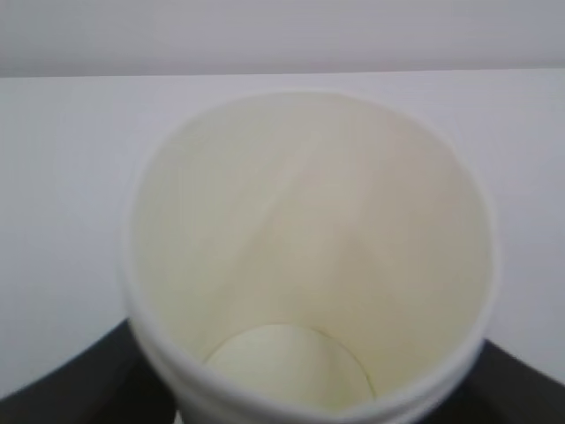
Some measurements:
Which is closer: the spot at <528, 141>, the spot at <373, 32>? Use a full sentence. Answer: From the camera's viewpoint, the closer of the spot at <528, 141> and the spot at <373, 32> is the spot at <528, 141>.
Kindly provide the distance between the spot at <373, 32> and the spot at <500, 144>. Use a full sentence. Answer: Going straight from the spot at <373, 32> to the spot at <500, 144> covers 5.8 inches.
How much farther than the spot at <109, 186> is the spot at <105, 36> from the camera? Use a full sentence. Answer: From the camera, the spot at <105, 36> is more distant than the spot at <109, 186> by 4.3 inches.
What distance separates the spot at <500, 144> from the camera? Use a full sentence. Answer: The picture puts the spot at <500, 144> at a depth of 10.5 inches.
